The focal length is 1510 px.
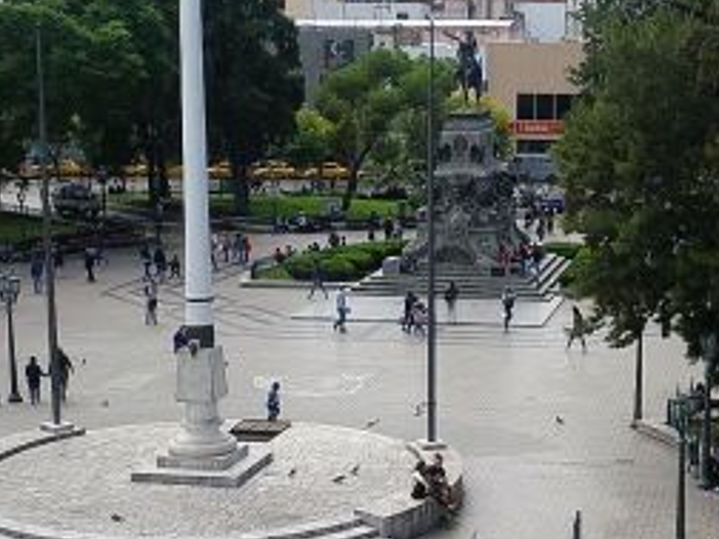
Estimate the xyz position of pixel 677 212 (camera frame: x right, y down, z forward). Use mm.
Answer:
(6307, -1134, 29595)

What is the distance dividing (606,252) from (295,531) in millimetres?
9191

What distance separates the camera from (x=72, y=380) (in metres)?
40.2

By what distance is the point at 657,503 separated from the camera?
2805cm

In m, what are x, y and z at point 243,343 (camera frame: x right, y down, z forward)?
(-3.42, 2.24, 45.98)

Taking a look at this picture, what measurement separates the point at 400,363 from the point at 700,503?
1541 centimetres

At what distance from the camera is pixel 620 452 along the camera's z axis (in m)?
32.0

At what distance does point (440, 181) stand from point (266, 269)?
25.7ft

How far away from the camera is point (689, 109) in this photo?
29.6 meters

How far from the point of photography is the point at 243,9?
7256 centimetres

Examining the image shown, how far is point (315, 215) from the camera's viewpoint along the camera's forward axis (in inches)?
3153

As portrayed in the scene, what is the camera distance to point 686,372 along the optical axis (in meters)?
40.5

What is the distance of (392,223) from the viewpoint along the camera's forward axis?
7521cm

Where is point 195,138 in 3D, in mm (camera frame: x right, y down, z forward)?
(-2752, -2222, 26281)

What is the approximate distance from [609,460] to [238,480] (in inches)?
321

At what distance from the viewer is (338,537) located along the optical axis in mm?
25233

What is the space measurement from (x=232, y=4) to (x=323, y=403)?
38.9 meters
